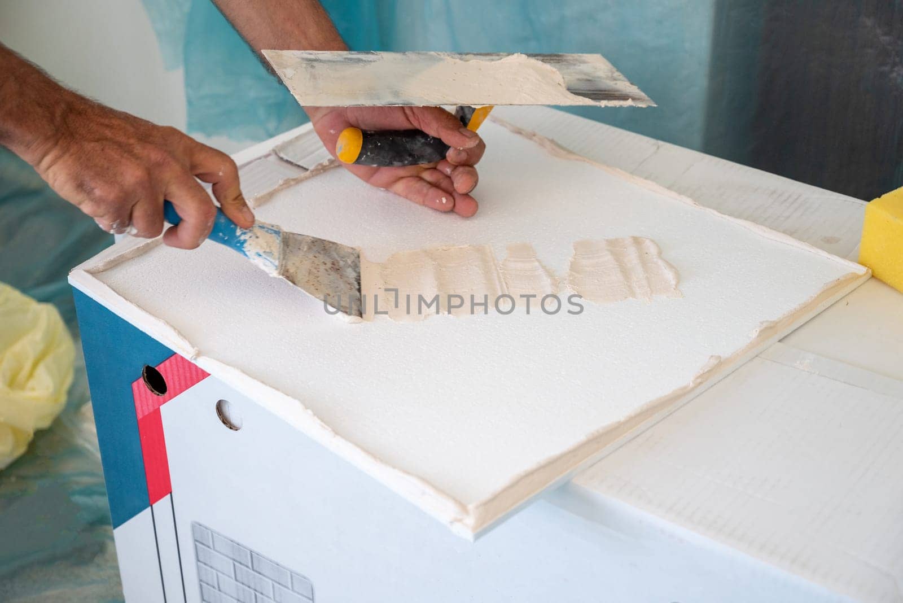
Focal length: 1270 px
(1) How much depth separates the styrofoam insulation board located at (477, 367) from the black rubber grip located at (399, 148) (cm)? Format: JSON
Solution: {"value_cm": 20.2}
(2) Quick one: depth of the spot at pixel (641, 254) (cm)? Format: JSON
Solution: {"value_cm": 107.9}
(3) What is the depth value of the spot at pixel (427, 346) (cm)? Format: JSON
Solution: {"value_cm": 97.9}
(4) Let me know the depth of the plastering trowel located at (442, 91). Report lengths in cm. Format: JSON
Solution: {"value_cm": 105.9}
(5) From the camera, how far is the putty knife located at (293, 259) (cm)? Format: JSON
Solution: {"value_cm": 103.1}
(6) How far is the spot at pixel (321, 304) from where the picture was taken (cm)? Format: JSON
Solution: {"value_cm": 102.7}
